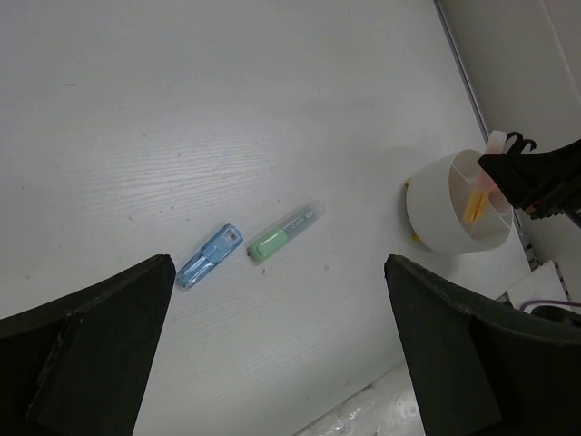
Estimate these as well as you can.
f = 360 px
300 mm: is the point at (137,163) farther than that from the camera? Yes.
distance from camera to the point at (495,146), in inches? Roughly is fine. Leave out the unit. 17
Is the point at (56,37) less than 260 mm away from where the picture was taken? No.
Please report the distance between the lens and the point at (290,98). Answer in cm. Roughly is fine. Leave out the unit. 49
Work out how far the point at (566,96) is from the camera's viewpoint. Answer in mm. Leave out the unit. 647
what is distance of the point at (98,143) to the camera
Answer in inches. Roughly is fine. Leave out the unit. 14
